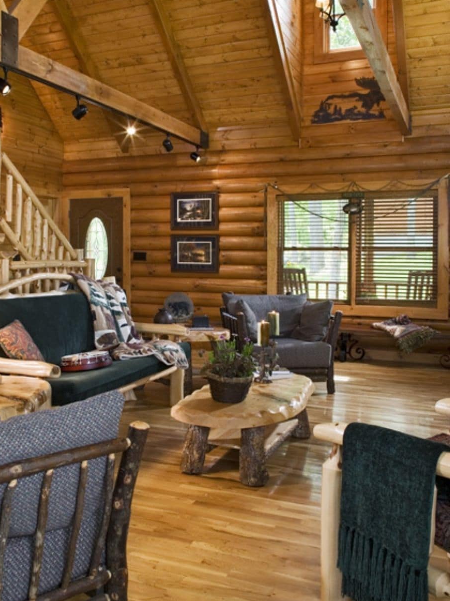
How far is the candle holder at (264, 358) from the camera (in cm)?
469.9
